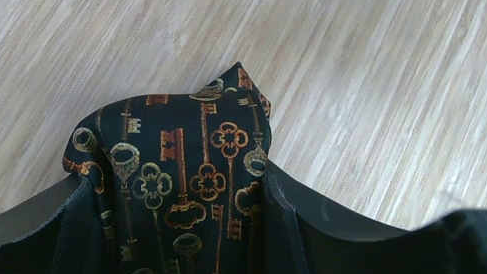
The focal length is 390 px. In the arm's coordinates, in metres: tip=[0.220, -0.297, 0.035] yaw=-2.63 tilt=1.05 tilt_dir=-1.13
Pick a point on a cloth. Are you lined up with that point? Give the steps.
Cloth: at (172, 163)
Where the gripper would land if lowered straight down: (181, 159)
Error right in the picture ≈ -0.006 m
Error up in the picture ≈ -0.003 m
Picture right, in the arm's axes = (cos(yaw), sin(yaw)) = (cos(-2.63), sin(-2.63)) = (-0.872, -0.490)
Picture up, in the arm's axes = (-sin(yaw), cos(yaw)) = (0.490, -0.872)
Move = error right * picture right + error up * picture up = -0.006 * (-0.872, -0.490) + (-0.003) * (0.490, -0.872) = (0.004, 0.006) m
New position = tip + move = (0.220, -0.297) + (0.004, 0.006) = (0.224, -0.291) m
Distance to move = sqrt(0.004^2 + 0.006^2) = 0.007 m
Lined up (within 0.02 m)? 0.007 < 0.02, so yes
